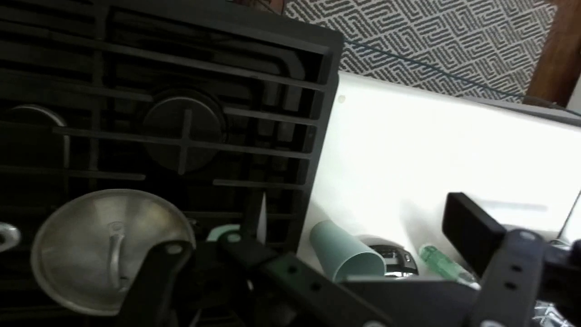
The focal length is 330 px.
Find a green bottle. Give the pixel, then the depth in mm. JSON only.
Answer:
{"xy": [447, 264], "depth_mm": 653}

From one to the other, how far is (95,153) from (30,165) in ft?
0.250

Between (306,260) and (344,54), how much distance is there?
116.9 cm

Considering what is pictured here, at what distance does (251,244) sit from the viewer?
0.112 meters

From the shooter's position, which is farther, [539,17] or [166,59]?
[539,17]

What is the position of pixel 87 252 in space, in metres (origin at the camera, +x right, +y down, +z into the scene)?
(-0.264, 0.113, 0.431)

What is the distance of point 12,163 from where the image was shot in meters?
0.399

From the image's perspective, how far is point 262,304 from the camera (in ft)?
0.318

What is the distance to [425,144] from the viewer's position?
0.614 m

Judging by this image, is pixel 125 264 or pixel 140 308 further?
pixel 125 264

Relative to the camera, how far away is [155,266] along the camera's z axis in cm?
10.0

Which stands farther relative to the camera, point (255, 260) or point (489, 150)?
point (489, 150)

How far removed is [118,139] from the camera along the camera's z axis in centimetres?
40.9

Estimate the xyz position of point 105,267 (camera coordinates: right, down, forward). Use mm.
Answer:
(-245, 136, 439)

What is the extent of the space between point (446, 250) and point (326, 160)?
37.8 centimetres

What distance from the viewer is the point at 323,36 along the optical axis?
1.487ft

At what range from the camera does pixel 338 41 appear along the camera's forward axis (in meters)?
0.462

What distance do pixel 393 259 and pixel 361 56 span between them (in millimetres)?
1157
